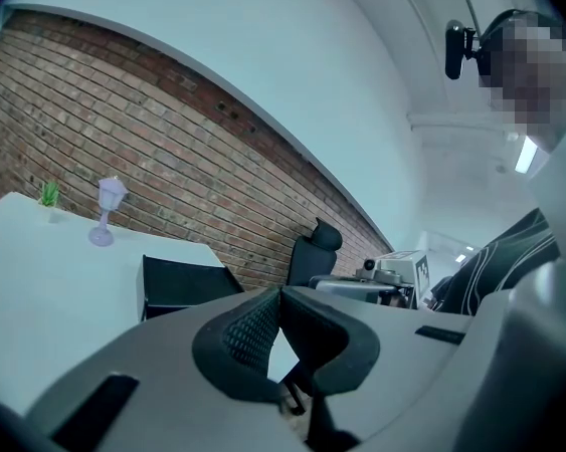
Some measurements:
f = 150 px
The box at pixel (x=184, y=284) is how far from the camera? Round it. 29cm
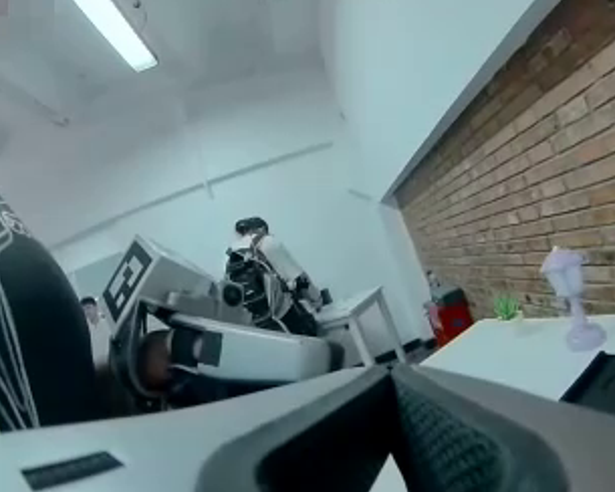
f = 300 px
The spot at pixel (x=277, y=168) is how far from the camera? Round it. 267cm
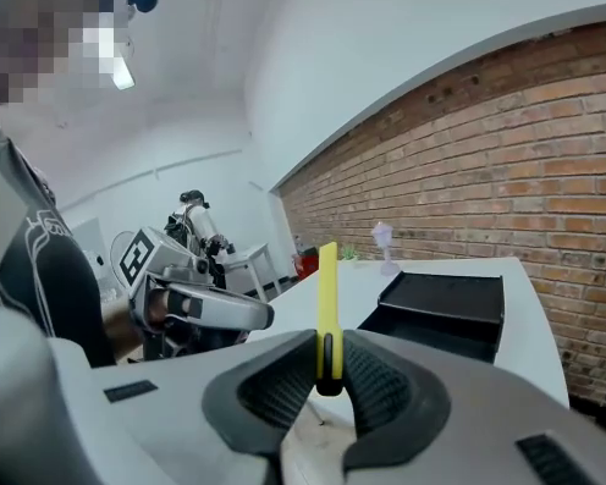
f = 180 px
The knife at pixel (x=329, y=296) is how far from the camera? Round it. 12cm
